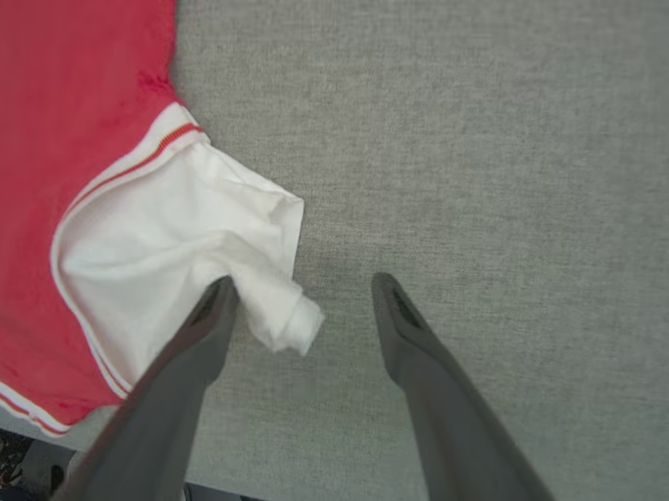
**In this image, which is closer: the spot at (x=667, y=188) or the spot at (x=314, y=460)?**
spot at (x=667, y=188)

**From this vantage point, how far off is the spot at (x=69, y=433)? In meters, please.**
0.163

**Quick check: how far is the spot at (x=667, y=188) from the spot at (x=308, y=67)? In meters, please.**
0.140

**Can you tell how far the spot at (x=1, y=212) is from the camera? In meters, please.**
0.142

